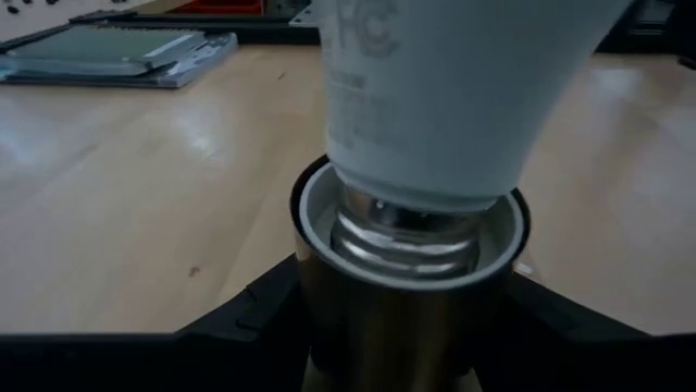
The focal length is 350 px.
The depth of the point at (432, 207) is 60 mm.
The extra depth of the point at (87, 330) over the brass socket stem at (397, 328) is 63 mm.
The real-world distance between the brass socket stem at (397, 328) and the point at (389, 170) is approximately 30 mm.
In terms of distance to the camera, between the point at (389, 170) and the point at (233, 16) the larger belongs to the point at (233, 16).
